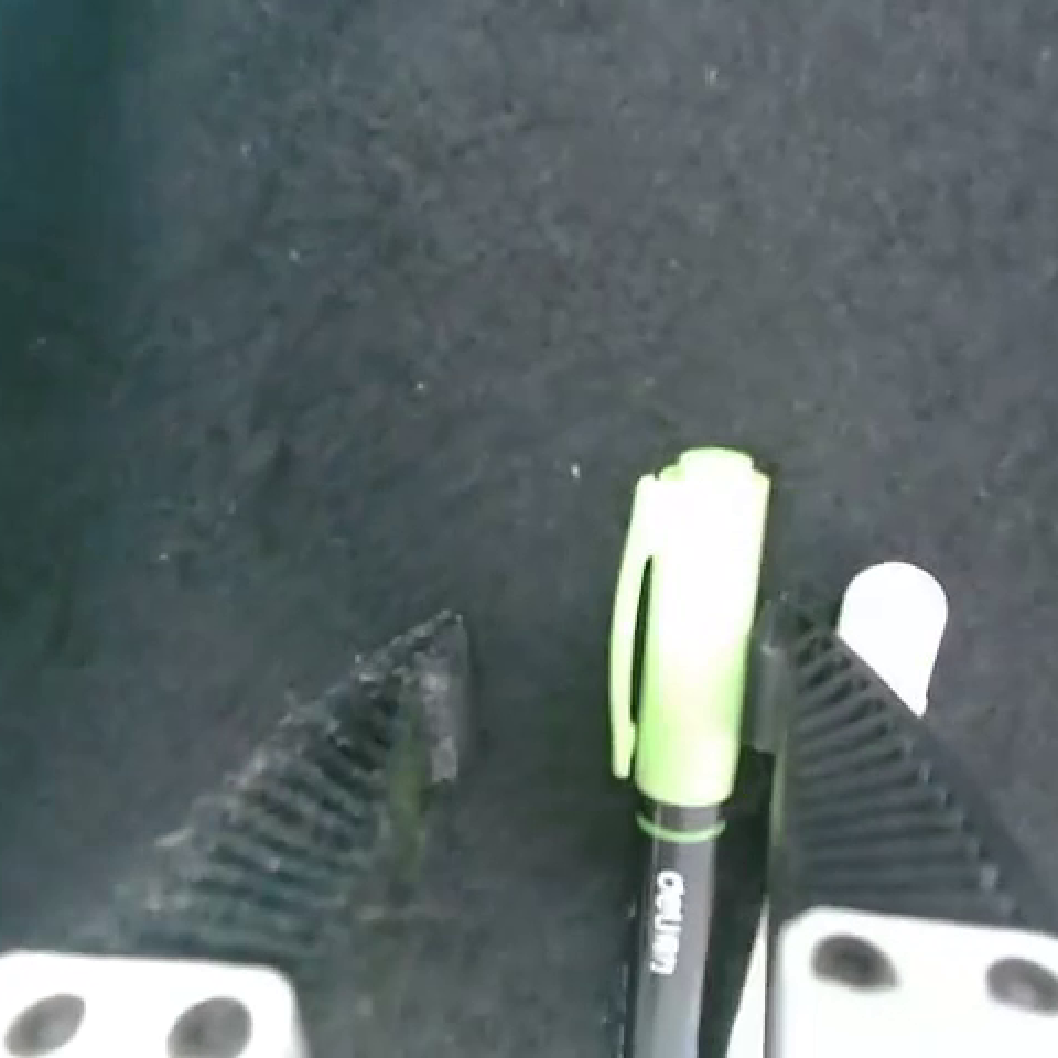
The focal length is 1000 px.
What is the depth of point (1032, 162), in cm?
11.2
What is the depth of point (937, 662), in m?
0.13
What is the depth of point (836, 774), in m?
0.10
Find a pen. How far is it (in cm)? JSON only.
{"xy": [702, 512], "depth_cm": 11.7}
